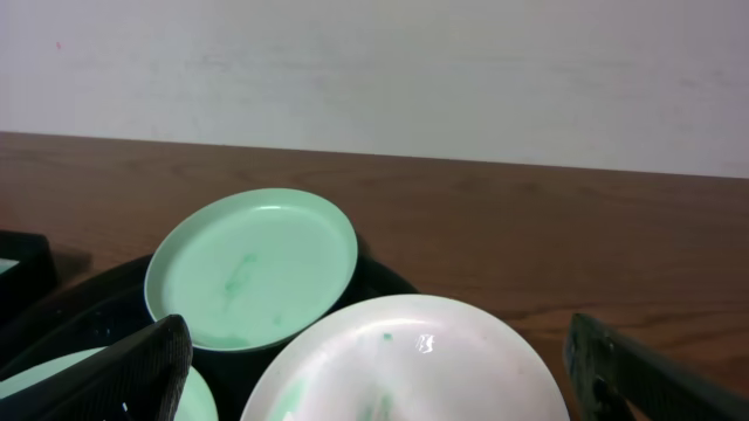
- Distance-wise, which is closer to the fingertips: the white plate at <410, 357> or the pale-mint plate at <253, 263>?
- The white plate
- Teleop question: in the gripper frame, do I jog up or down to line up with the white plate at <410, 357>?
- Down
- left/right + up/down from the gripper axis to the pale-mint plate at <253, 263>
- 11.0 cm to the left; 11.9 cm down
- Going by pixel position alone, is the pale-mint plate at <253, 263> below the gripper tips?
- No
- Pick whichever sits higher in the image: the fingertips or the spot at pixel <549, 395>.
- The fingertips
